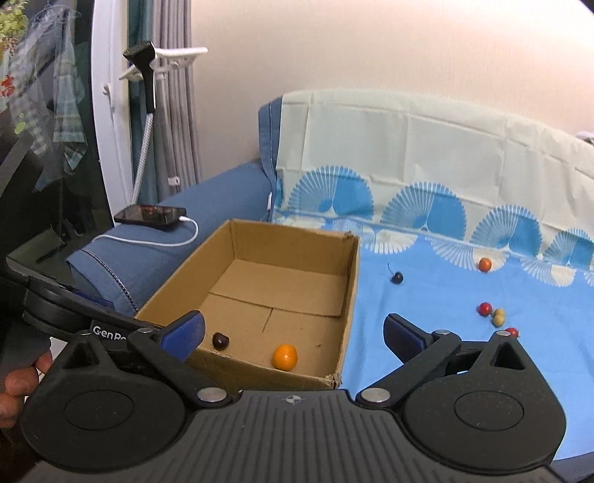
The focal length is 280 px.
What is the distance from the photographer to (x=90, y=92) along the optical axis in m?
0.853

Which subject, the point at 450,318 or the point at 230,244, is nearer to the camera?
the point at 450,318

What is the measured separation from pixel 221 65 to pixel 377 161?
2.613ft

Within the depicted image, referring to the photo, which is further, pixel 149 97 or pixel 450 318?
pixel 149 97

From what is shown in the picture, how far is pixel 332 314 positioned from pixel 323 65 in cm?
86.1

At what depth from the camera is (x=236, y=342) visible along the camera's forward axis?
443 mm

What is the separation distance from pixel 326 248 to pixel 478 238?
0.535 meters

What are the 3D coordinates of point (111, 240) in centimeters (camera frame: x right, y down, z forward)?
(-34.8, -1.8, 44.8)

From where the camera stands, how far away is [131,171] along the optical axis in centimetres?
99.6

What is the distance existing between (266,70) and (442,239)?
0.891 meters

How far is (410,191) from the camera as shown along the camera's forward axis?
2.516 ft

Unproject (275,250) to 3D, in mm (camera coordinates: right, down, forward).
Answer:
(-41, 1, 615)

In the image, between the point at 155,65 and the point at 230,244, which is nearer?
the point at 230,244

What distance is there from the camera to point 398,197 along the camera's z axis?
30.92 inches

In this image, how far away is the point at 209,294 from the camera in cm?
54.2

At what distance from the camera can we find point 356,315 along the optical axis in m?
0.537

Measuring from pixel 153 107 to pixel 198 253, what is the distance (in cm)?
64.2

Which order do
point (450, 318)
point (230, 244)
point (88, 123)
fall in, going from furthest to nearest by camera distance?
point (88, 123) > point (230, 244) > point (450, 318)

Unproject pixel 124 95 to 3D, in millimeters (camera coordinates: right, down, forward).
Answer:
(-721, -653, 881)

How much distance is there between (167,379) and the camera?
6.2 cm

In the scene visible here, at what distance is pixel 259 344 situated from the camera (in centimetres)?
44.0

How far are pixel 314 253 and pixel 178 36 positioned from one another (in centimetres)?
112.9

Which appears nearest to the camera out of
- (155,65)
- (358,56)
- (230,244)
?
(230,244)
